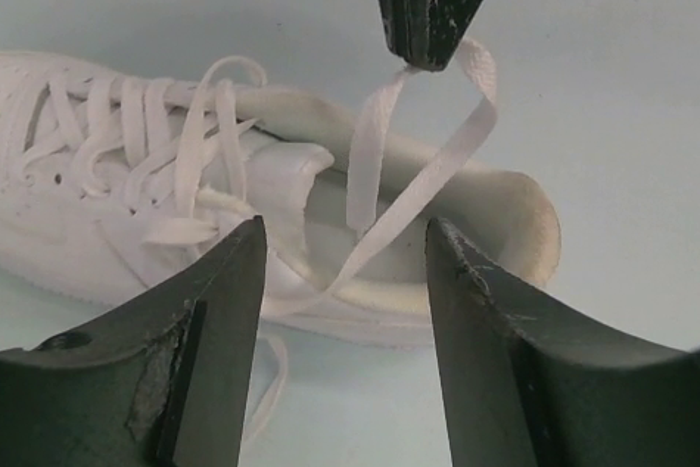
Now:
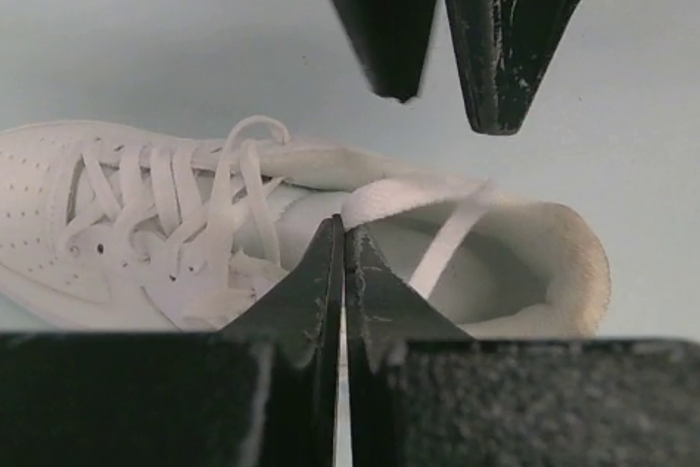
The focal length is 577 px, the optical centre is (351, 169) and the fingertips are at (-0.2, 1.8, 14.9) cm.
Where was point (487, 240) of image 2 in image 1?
[449, 203]
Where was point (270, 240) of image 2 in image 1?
[238, 178]
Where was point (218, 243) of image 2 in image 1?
[186, 177]
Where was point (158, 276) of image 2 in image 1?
[117, 208]
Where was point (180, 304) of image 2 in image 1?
[138, 237]
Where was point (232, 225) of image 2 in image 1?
[201, 160]
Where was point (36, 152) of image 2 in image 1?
out of view
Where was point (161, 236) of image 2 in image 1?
[125, 168]
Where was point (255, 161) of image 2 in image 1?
[231, 99]
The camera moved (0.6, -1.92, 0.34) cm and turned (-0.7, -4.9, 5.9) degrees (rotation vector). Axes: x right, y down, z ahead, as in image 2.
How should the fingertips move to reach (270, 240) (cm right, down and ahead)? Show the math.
Match in image 1: (238, 178)
Lens distortion: small
Corrected for the turn = (238, 178) rotated by (0.7, 4.9, -5.9) degrees = (290, 180)
Parallax in y = 180 - 240 = -60 px
Pixels from centre = 180 - 169 = 11 px
Depth = (focal length * move down - pixels from centre * move ahead) / parallax = (577 * (-1.92) - 11 * 0.34) / (-60) = (-1107.84 - 3.74) / (-60) = -1111.58 / (-60) = 18.5 cm
Right of the camera = (x - centre x) * depth / focal length = (270 - 351) * 18.5 / 577 = -2.6 cm
Down from the camera = (y - centre y) * depth / focal length = (240 - 169) * 18.5 / 577 = 2.3 cm
From the fingertips = (right, down, depth) - fingertips = (-2.6, 2.3, 18.5) - (-0.2, 1.8, 14.9) = (-2.4, 0.5, 3.6) cm
Between the fingers? no
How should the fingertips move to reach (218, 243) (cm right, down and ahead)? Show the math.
Match in image 1: (186, 177)
Lens distortion: small
Corrected for the turn = (186, 177) rotated by (0.7, 4.9, -5.9) degrees = (239, 184)
Parallax in y = 184 - 243 = -59 px
Pixels from centre = 184 - 169 = 15 px
Depth = (focal length * move down - pixels from centre * move ahead) / parallax = (577 * (-1.92) - 15 * 0.34) / (-59) = (-1107.84 - 5.1) / (-59) = -1112.94 / (-59) = 18.9 cm
Right of the camera = (x - centre x) * depth / focal length = (218 - 351) * 18.9 / 577 = -4.4 cm
Down from the camera = (y - centre y) * depth / focal length = (243 - 169) * 18.9 / 577 = 2.4 cm
From the fingertips = (right, down, depth) - fingertips = (-4.4, 2.4, 18.9) - (-0.2, 1.8, 14.9) = (-4.2, 0.6, 4.0) cm
Between the fingers? no
